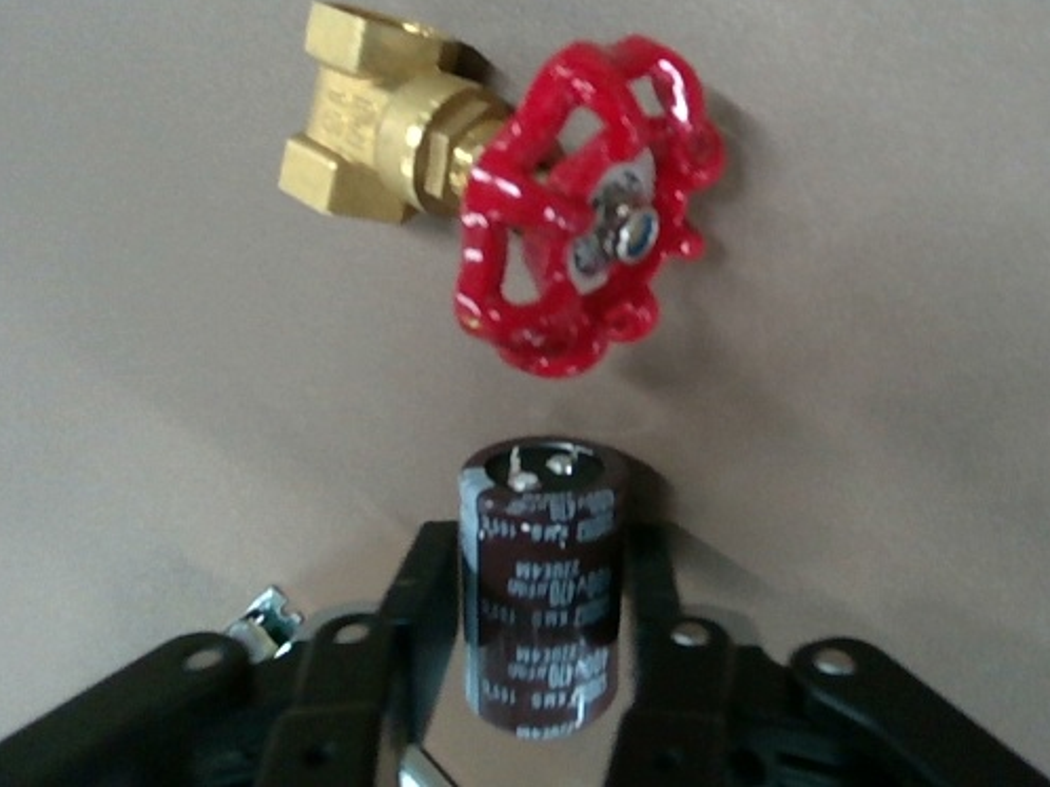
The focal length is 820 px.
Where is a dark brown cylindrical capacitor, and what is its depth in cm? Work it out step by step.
Location: (545, 501)
Edges: (543, 437), (543, 739)
Size in the image = 739 - 437 = 302 px
Real size ~ 5.2 cm
Distance from the camera = focal length * real size / size in the image = 820 * 5.2 / 302 = 14.1 cm
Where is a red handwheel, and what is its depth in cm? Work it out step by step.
Location: (595, 216)
Edges: (499, 349), (680, 59)
Size in the image = sqrt((680 - 499)**2 + (349 - 59)**2) = 342 px
Real size ~ 4.8 cm
Distance from the camera = focal length * real size / size in the image = 820 * 4.8 / 342 = 11.5 cm
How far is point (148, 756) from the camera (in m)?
0.096
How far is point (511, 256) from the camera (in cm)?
11.2
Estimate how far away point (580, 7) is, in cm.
14.3
